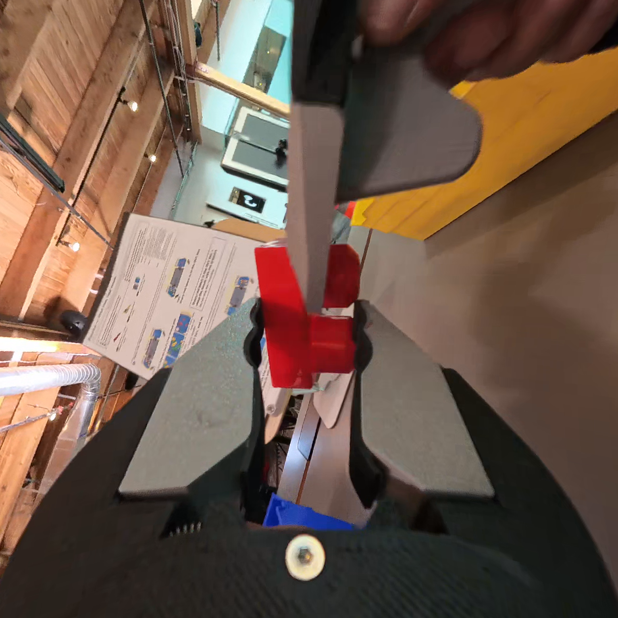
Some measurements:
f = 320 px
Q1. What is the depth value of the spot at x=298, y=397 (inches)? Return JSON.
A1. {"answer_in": 141.1}

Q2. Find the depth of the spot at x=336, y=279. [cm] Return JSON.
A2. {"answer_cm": 12.8}

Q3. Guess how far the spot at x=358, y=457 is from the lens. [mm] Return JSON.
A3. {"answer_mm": 72}

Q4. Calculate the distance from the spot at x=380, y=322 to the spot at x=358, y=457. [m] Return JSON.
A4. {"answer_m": 0.053}

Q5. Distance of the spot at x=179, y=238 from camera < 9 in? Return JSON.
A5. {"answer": false}

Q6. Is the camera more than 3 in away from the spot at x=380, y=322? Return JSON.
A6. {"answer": true}

